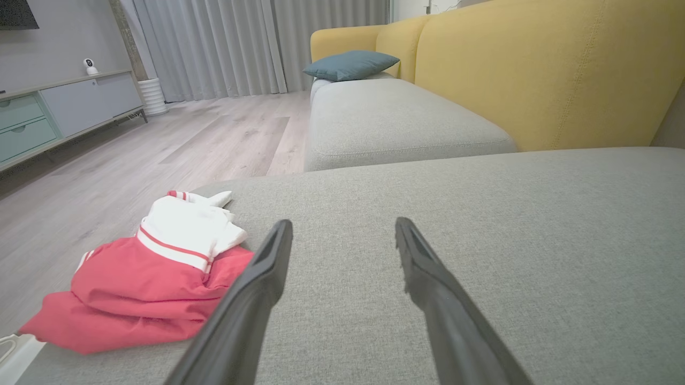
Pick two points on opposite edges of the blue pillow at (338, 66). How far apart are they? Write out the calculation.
True span ≈ 65.6 cm
Opposite edges: (304, 69), (398, 61)
Span in the image = √((398 − 304)² + (69 − 61)²) = 94 px
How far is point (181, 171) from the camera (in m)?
1.473
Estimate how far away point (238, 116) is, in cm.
253.8
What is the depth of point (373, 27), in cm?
257.5
